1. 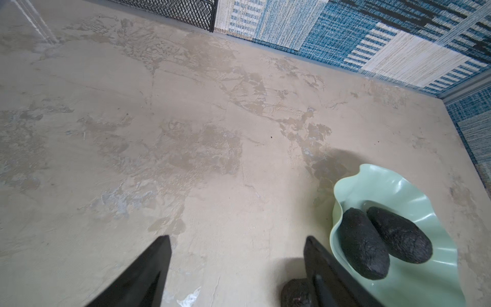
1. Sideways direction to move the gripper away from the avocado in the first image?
left
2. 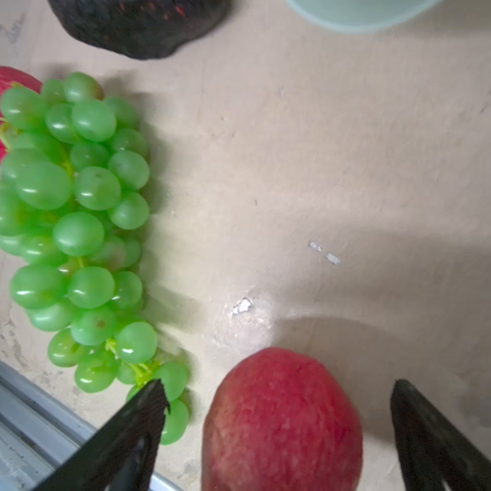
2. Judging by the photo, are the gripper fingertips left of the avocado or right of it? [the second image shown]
right
